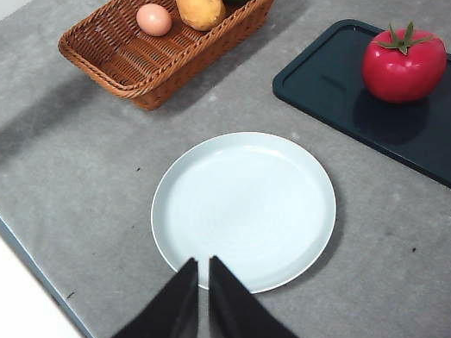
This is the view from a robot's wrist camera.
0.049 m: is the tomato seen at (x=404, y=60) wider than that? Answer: Yes
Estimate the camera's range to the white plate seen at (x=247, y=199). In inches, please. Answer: Looks like 16.2 in.
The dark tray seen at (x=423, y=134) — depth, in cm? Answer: The camera is 41.0 cm from the dark tray seen at (x=423, y=134).
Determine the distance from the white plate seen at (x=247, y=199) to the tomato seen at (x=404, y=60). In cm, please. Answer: ~21.0 cm
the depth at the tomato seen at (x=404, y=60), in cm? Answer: It's 39.2 cm away.
